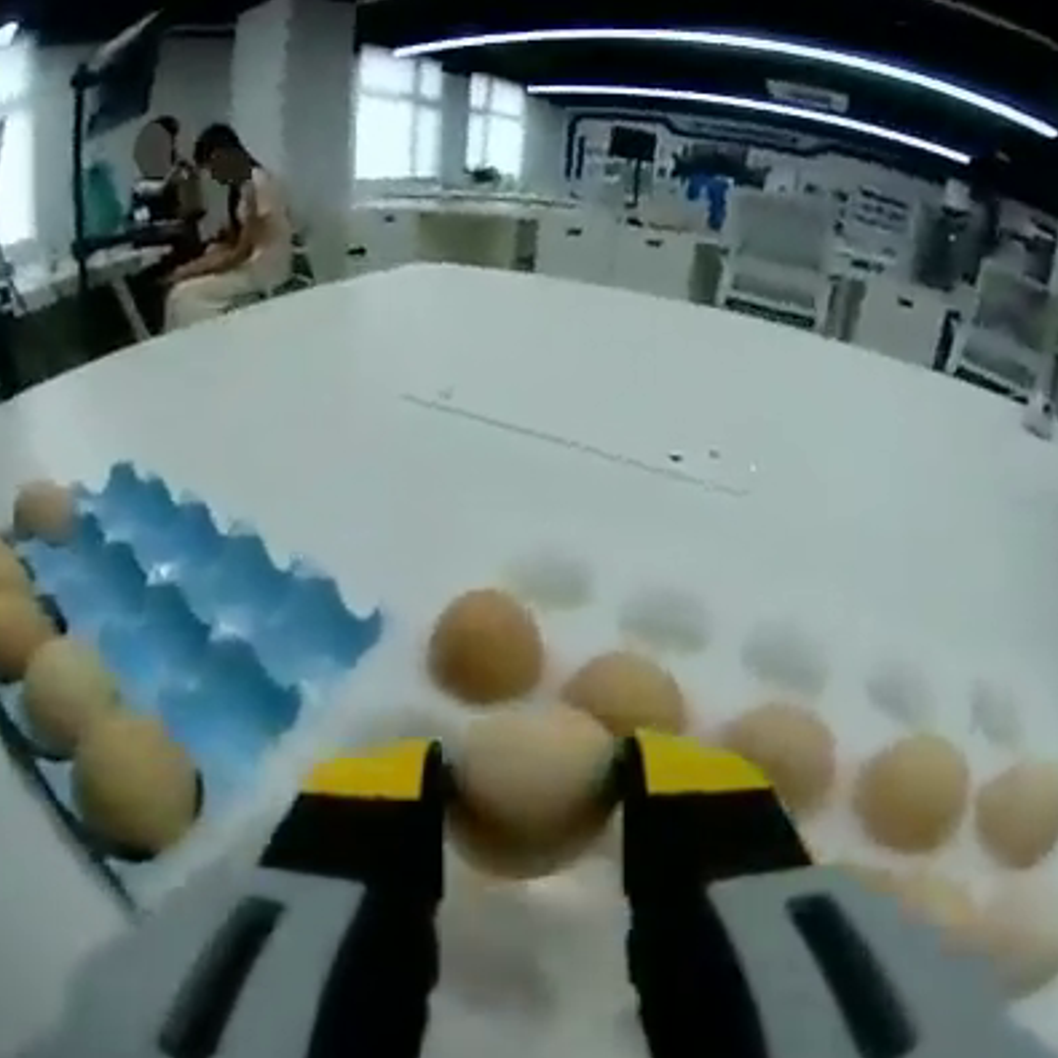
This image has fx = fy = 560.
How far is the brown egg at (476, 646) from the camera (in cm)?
18.8
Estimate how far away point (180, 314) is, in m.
1.713
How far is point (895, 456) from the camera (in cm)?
43.7
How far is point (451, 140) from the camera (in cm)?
538.2
